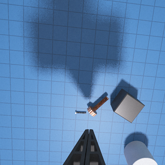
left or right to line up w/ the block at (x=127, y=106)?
right
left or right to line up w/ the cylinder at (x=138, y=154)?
right
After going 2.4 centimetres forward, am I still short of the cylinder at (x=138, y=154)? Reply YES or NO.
YES
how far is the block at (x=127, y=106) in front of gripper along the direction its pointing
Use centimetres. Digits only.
3.1
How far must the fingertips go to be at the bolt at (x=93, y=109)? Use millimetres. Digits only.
55
